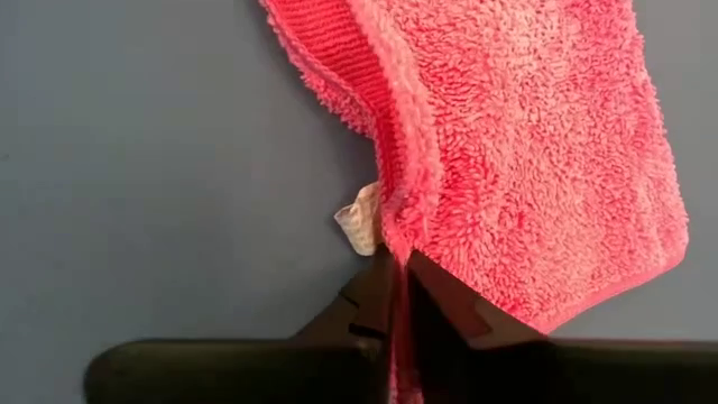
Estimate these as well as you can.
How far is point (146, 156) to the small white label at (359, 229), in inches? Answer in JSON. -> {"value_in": 2.4}
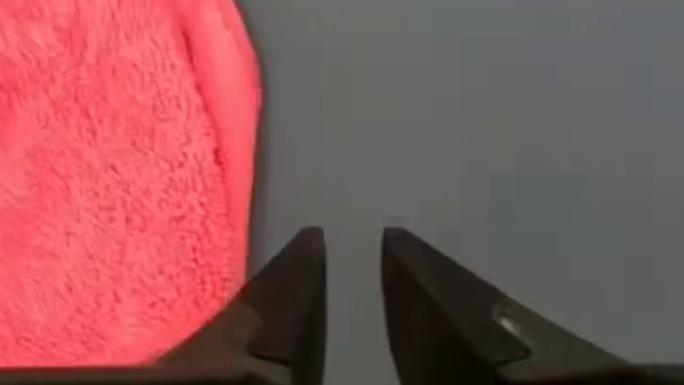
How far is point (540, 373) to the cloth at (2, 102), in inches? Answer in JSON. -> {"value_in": 6.7}
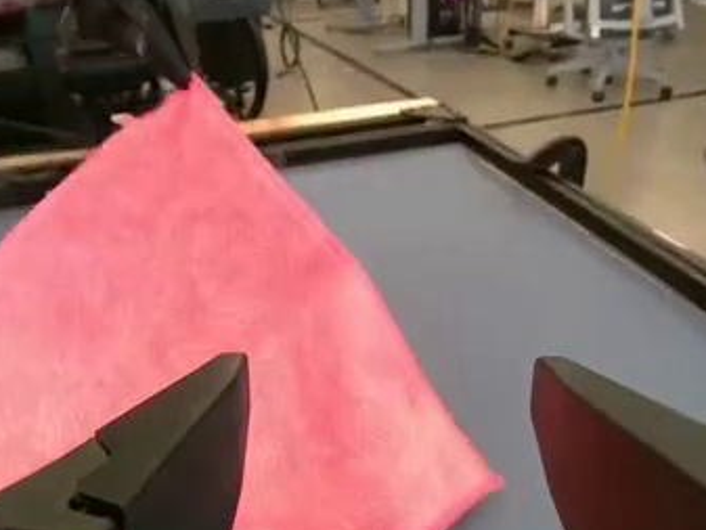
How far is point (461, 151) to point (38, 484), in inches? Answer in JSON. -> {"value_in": 29.1}
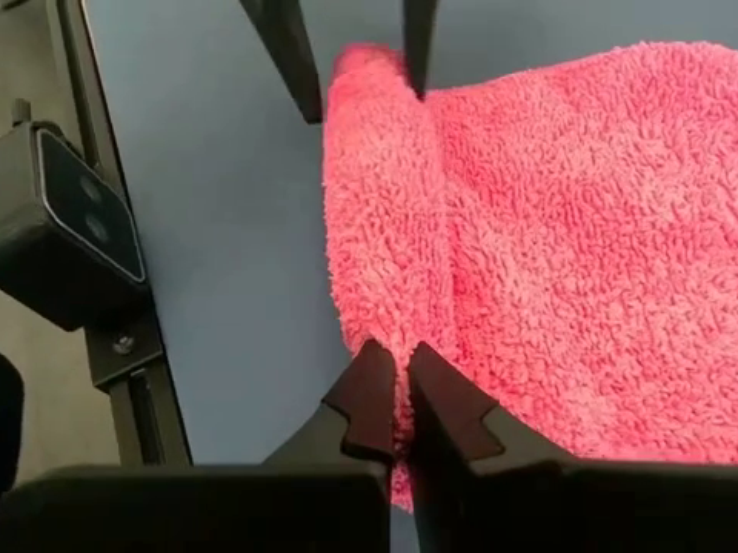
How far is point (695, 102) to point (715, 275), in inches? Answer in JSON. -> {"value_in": 2.6}
